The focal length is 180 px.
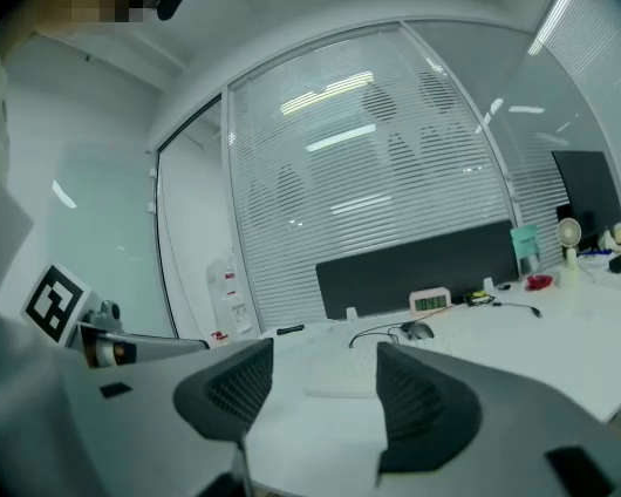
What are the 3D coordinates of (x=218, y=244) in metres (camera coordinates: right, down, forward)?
(-1.195, -0.058, 2.177)

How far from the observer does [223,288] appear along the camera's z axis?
181.7 cm

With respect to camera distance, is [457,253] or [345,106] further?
[345,106]

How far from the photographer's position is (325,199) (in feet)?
2.46

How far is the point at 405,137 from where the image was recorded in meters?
0.64

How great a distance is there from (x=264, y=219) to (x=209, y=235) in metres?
1.60

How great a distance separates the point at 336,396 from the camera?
0.898 feet

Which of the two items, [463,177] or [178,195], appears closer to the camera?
[463,177]

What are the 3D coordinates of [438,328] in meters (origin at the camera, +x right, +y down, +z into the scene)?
(0.360, 0.227, 0.400)

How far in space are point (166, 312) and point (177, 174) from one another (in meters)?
1.57

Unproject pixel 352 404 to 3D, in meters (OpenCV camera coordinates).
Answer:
(0.070, 0.279, 0.246)

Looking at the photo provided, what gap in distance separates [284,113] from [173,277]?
1.69 metres

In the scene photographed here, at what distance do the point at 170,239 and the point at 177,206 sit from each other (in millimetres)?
400

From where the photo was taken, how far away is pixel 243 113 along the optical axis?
94.8 centimetres

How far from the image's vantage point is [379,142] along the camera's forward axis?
26.61 inches

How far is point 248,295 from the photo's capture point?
2.752ft

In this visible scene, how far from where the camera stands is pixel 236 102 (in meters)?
0.98

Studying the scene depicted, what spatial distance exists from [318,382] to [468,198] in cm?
81.4

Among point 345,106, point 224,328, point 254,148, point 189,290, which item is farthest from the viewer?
point 224,328

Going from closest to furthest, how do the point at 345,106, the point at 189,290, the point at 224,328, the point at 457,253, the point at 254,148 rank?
the point at 457,253 → the point at 345,106 → the point at 254,148 → the point at 189,290 → the point at 224,328

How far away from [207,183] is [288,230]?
2.10 metres

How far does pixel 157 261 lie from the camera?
1180 millimetres

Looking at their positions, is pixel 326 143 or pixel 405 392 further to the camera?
pixel 326 143
